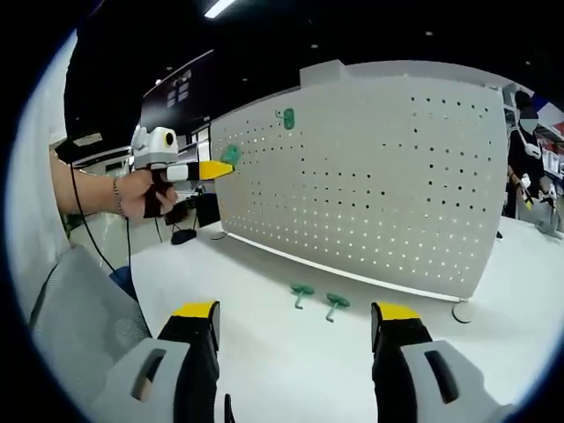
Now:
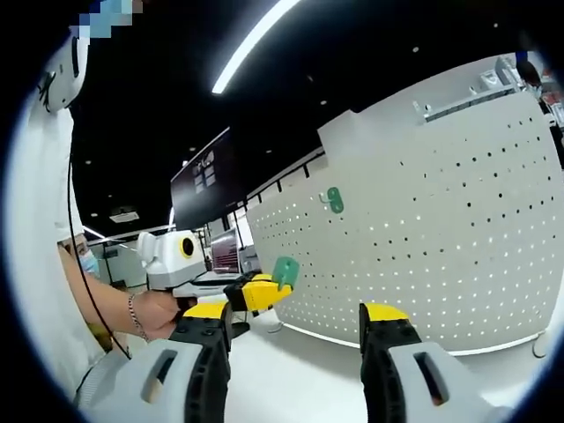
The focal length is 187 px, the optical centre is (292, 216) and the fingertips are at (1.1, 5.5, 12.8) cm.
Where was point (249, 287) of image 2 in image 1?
[204, 161]
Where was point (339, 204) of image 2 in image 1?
[291, 122]
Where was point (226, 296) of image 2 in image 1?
[187, 168]
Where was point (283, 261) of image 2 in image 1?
[231, 148]
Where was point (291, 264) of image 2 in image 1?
[236, 151]
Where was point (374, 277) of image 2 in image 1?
[319, 203]
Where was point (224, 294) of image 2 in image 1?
[186, 166]
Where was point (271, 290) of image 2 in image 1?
[221, 166]
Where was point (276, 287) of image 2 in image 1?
[222, 165]
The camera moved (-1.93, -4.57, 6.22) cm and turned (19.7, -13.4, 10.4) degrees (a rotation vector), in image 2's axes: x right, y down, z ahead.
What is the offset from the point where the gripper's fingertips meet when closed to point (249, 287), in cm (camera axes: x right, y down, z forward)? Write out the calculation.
In image 1: (204, 161)
Lens distortion: too large to triangulate
Depth ≈ 17.2 cm
Right of the camera ≈ -4.3 cm
Down from the camera ≈ 7.0 cm
Offset = (right, down, depth) - fingertips = (-4.3, 7.0, 17.2) - (1.1, 5.5, 12.8) = (-5.4, 1.5, 4.4) cm
If I closed now, would that point be between the fingertips? no
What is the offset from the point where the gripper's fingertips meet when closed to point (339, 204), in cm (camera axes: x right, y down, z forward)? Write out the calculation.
In image 1: (291, 122)
Lens distortion: too large to triangulate
Depth ≈ 30.8 cm
Right of the camera ≈ 7.9 cm
Down from the camera ≈ -2.1 cm
Offset = (right, down, depth) - fingertips = (7.9, -2.1, 30.8) - (1.1, 5.5, 12.8) = (6.8, -7.6, 18.0) cm
If I closed now, would that point be between the fingertips? no
